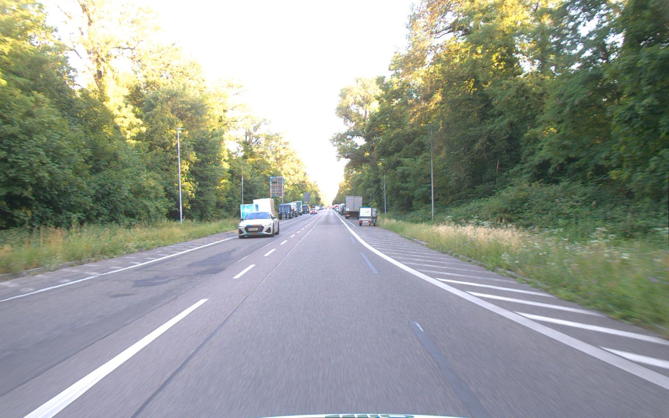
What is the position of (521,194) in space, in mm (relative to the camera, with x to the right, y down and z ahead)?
(9010, -522, 27995)

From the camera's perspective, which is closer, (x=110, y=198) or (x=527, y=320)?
(x=527, y=320)

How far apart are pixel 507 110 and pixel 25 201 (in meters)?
30.4

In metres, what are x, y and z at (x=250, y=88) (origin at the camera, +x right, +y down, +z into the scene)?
(-12.06, -15.05, 75.98)

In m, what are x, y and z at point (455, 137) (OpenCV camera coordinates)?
(8.99, -5.06, 43.69)

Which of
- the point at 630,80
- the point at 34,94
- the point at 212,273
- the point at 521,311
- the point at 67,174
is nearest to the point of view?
the point at 521,311

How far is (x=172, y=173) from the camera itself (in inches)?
2105

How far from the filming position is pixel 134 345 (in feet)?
21.0

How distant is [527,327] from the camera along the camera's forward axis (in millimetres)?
7296

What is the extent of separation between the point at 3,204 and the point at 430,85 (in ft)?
103

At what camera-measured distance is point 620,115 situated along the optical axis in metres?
19.4

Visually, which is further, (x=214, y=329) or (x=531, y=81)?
(x=531, y=81)

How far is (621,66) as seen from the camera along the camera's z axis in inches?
736

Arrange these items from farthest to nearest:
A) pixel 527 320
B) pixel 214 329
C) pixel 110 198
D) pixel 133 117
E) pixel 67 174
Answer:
pixel 133 117, pixel 110 198, pixel 67 174, pixel 527 320, pixel 214 329

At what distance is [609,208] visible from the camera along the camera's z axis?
75.5 feet

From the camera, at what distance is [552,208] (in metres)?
25.0

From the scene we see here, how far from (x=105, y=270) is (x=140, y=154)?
27.8 meters

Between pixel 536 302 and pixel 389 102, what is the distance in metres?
61.7

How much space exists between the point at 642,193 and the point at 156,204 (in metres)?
31.3

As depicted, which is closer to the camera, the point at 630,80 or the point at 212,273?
the point at 212,273

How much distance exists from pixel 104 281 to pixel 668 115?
19038 mm

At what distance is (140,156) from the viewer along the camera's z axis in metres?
44.9

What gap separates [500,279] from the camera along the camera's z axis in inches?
491
